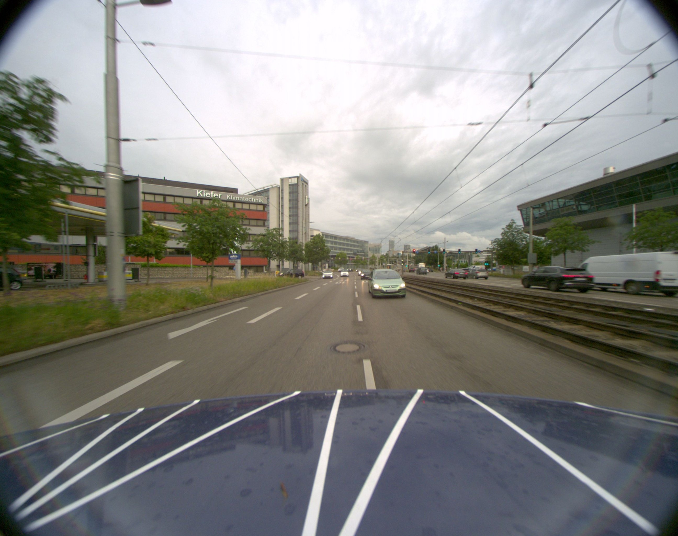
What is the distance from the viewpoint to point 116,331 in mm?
6639

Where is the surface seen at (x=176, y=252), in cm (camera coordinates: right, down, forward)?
(-3762, -408, 5457)

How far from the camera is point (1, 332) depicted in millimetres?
5296

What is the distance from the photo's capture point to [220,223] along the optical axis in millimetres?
12224

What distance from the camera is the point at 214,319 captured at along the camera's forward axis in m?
8.68

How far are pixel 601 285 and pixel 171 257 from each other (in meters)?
66.5

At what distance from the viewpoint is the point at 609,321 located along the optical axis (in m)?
7.07

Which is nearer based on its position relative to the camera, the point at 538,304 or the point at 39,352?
the point at 39,352

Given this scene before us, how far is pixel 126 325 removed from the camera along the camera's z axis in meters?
7.15

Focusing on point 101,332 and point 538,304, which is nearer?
point 101,332

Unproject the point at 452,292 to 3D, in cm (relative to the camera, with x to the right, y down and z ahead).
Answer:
(754, 146, 1597)

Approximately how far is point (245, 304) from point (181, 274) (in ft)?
107

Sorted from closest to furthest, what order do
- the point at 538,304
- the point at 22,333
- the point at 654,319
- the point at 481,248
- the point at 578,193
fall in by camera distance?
the point at 22,333 → the point at 654,319 → the point at 538,304 → the point at 578,193 → the point at 481,248

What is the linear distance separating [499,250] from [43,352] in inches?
2090

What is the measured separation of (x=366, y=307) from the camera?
10.4m

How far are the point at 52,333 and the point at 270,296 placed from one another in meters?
10.8

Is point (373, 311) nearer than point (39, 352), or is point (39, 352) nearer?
point (39, 352)

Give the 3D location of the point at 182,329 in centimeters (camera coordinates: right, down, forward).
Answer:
(-485, 181, 730)

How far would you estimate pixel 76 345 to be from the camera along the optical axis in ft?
18.1

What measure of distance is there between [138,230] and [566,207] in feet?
205

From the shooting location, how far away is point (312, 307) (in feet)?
35.3

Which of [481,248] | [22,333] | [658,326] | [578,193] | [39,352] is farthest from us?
[481,248]

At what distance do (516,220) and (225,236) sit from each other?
49.5 meters
